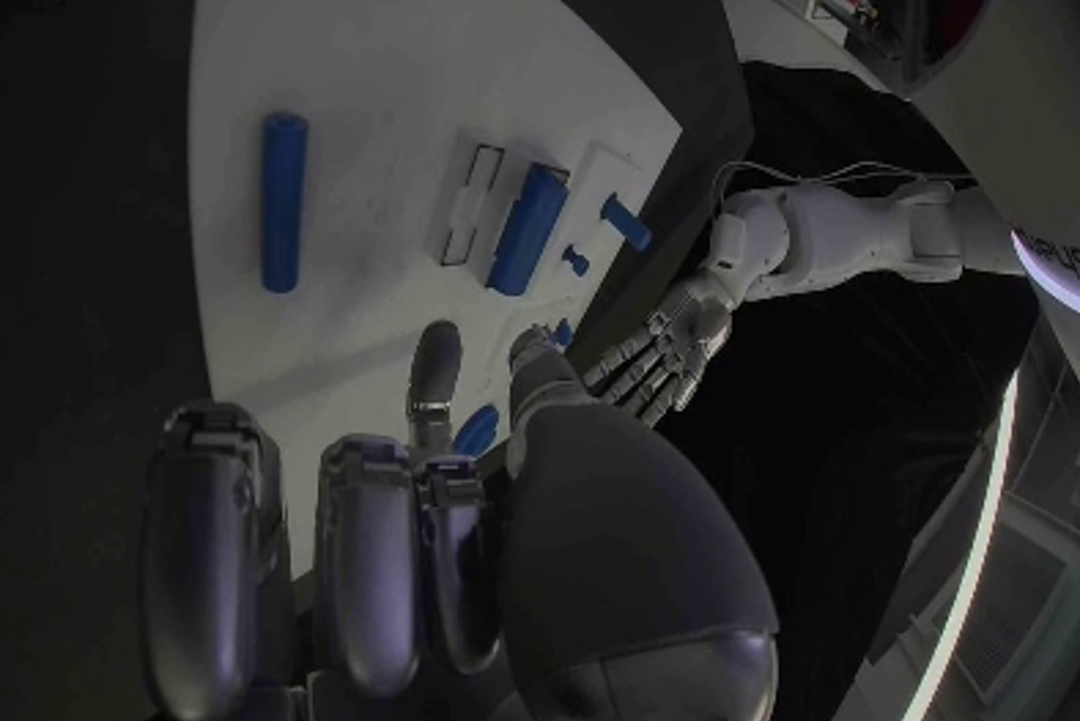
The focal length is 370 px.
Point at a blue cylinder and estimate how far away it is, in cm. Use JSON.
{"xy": [283, 135], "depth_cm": 9.0}
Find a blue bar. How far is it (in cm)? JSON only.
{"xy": [538, 206], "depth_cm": 18.3}
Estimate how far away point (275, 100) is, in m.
0.090
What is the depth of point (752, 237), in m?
0.344
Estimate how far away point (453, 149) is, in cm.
15.5
